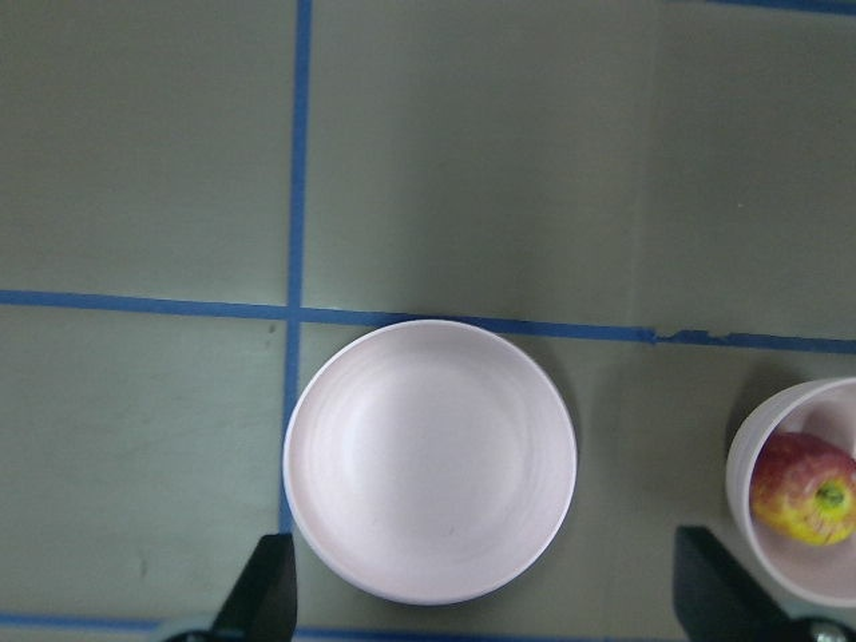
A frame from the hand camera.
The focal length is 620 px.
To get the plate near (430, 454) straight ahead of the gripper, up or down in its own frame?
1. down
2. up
1
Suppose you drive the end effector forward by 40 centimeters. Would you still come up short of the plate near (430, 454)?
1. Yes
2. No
2
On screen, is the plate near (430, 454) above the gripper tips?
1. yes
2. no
1
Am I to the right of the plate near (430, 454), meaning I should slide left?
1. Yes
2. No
1
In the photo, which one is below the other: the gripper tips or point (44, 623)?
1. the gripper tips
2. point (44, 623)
2
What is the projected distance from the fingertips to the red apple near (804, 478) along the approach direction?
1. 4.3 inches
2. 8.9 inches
2
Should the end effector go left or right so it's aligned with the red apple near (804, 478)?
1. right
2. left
1
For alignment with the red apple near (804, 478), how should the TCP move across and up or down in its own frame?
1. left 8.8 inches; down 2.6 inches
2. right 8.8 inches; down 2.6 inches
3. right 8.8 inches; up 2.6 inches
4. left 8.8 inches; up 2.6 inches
2
